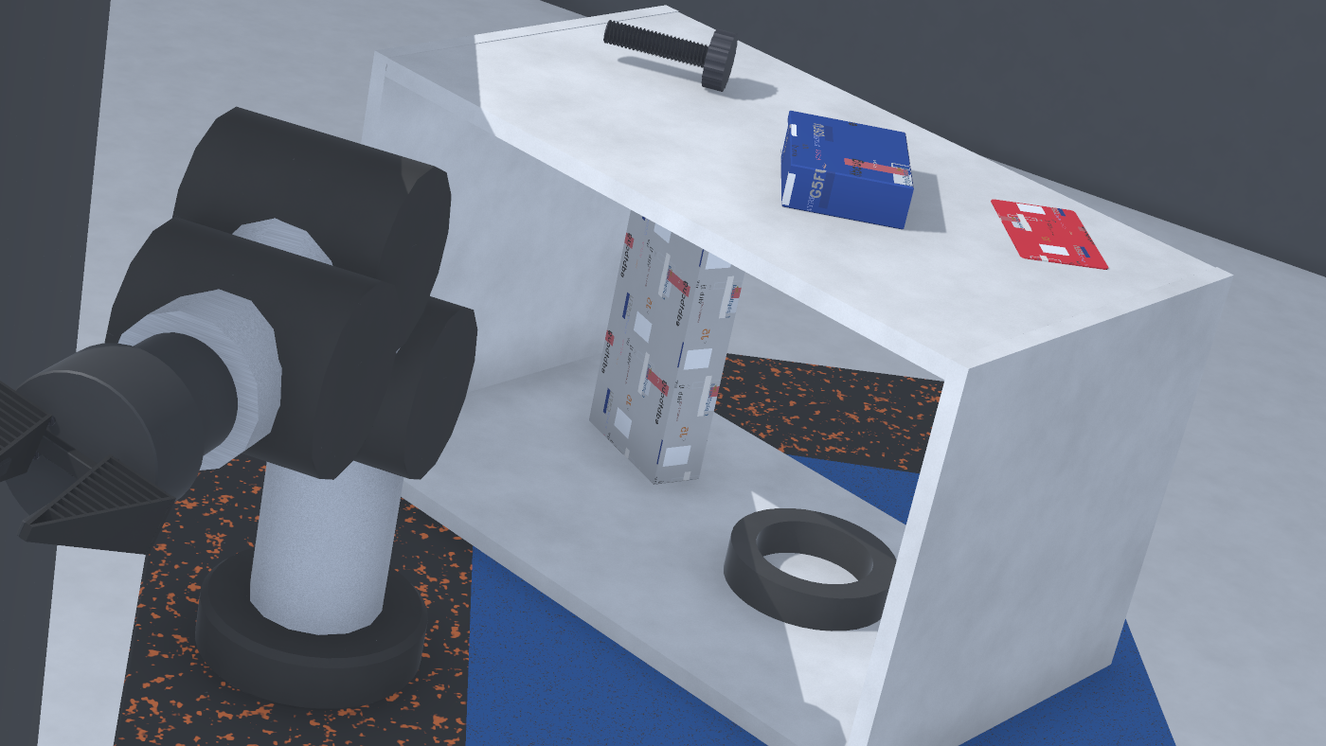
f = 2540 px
How far into the scene is the bolt at x=682, y=51, counting from the camera?
Options: 162 centimeters | 457 centimeters | 272 centimeters
162 centimeters
Is the point at x=494, y=262 set back farther from the camera than the box at x=846, y=169?
Options: No | Yes
Yes
Report the depth value at the point at x=434, y=152.
Options: 308 centimeters | 164 centimeters | 578 centimeters
164 centimeters
